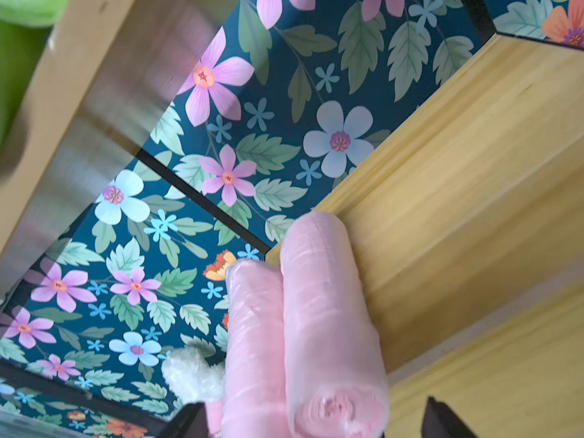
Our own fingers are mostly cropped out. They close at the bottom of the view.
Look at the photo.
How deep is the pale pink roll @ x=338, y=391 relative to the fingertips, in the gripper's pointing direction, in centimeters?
2.7 centimetres.
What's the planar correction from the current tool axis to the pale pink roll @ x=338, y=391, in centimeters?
Right 0.9 centimetres, down 2.1 centimetres.
